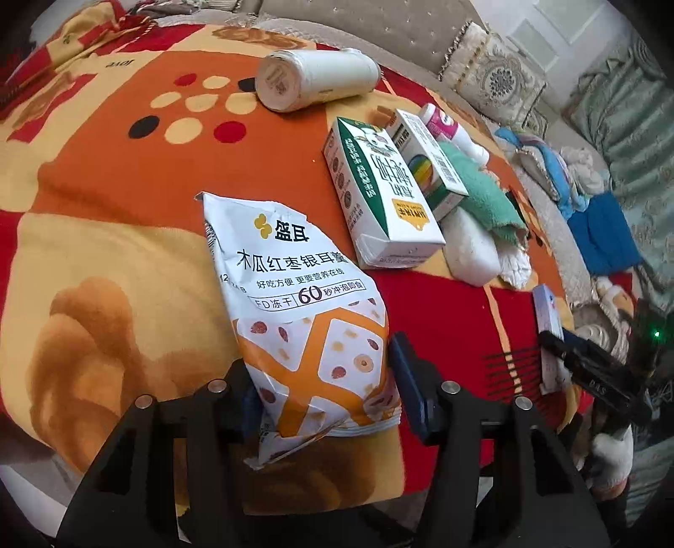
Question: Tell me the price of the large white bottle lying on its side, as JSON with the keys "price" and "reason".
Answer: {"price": null, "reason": "The photo doesn't show what the bottle cost."}

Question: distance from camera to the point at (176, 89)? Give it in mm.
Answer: 180 millimeters

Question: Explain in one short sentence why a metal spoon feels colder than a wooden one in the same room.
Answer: Metal conducts heat away from your hand faster than wood does.

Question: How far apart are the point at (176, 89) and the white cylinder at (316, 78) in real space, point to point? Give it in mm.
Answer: 151 millimeters

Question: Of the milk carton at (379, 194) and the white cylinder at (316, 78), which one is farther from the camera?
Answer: the white cylinder

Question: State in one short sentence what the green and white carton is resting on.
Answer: The carton is resting on a colourful patterned blanket.

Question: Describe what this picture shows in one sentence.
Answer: Black gripper jaws are around a white and orange packet with Chinese writing, over a colourful patterned blanket that also holds cartons, bottles and cloths.

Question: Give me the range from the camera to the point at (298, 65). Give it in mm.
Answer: 162 millimeters

